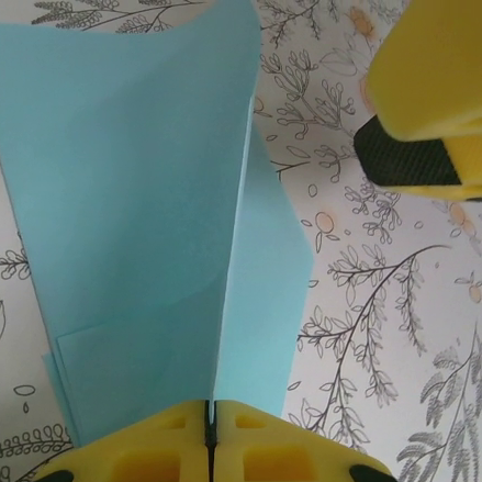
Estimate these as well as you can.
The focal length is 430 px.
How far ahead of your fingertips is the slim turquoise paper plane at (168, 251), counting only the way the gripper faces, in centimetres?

5 cm.

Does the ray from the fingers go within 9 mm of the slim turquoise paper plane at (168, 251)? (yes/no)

No.

